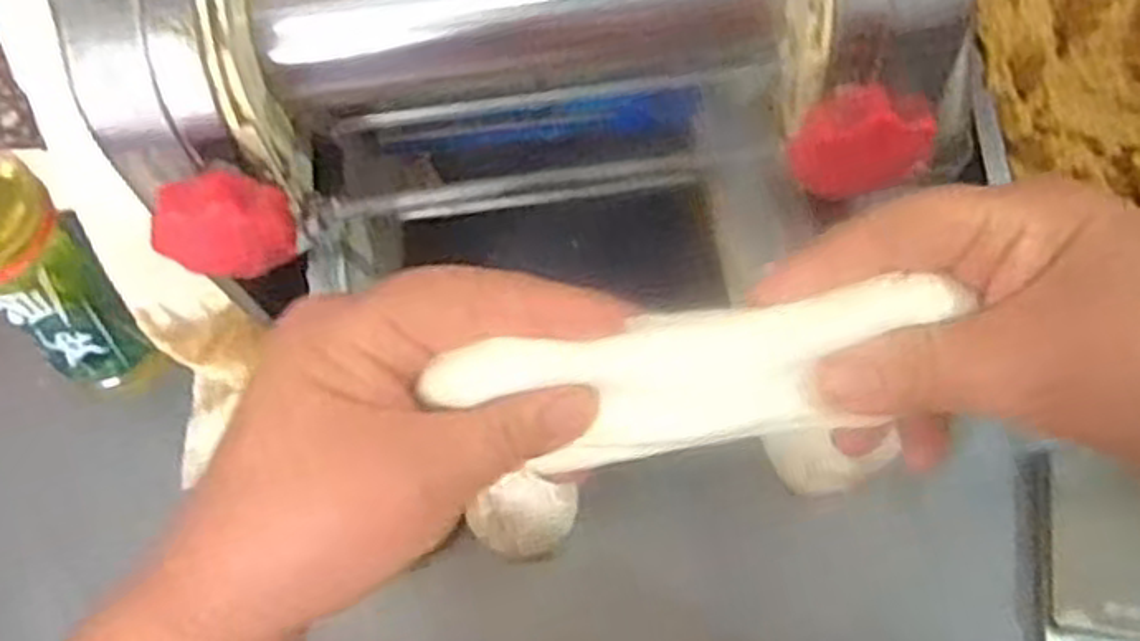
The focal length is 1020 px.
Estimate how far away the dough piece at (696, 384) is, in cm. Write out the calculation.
Edge pixels: (416, 391), (976, 303)
Real span ≈ 16.2 cm
Apparent span = √((976 − 416)² + (391 − 303)²) = 567 px
Depth = focal length × real span / apparent span = 1020 × 16.2 / 567 = 29.1 cm
